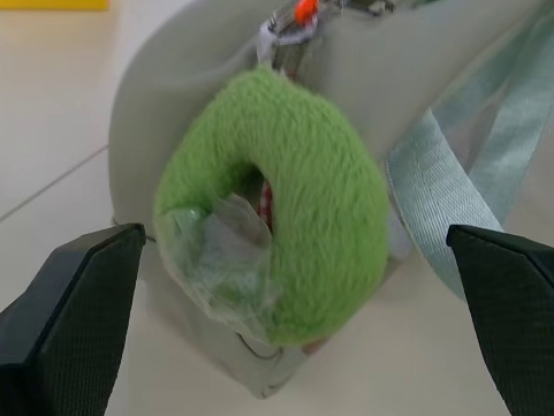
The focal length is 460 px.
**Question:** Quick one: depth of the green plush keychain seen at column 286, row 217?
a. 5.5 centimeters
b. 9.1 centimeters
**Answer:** b.

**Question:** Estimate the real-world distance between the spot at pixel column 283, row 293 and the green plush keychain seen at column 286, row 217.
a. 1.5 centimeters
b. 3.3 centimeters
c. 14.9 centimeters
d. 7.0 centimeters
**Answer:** a.

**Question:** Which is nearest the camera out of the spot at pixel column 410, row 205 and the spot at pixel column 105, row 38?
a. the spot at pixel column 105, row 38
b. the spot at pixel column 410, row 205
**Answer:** b.

